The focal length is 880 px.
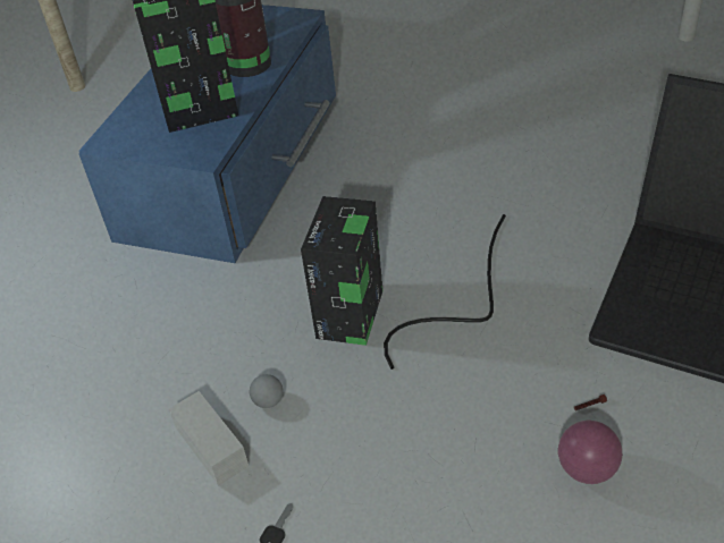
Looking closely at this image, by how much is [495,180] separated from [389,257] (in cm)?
22.4

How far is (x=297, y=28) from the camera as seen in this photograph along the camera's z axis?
1.37 meters

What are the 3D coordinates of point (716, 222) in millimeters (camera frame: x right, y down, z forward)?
(468, -64, 1161)

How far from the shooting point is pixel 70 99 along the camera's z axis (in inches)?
61.86

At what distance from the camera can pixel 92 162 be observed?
1178mm

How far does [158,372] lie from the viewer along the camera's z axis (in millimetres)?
1101

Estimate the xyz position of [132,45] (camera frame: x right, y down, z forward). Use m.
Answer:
(-0.438, -0.431, 1.691)

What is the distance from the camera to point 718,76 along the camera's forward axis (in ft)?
4.83

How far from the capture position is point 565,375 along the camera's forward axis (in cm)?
104.9

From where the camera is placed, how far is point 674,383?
1.03 meters

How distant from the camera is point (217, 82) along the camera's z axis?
45.87 inches

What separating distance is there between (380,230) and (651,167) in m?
0.38

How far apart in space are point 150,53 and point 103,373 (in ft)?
1.33
